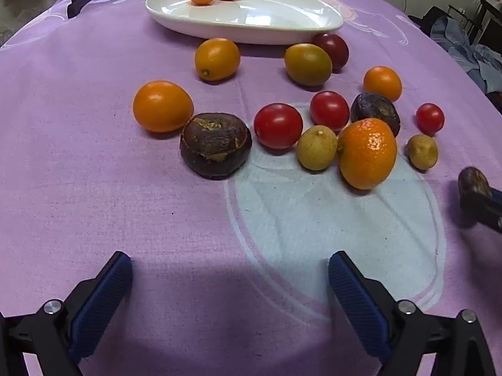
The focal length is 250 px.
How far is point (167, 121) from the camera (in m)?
0.148
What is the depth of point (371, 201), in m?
0.141
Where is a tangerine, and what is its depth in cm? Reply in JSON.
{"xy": [367, 144], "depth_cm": 12.2}
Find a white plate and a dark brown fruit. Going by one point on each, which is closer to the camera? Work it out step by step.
White plate: at (268, 14), depth ≈ 29.4 cm
Dark brown fruit: at (215, 142), depth ≈ 13.4 cm
Compare the depths: 13.4 < 29.4
Closer: dark brown fruit
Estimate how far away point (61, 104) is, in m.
0.176
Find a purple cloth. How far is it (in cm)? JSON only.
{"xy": [229, 348], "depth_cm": 9.6}
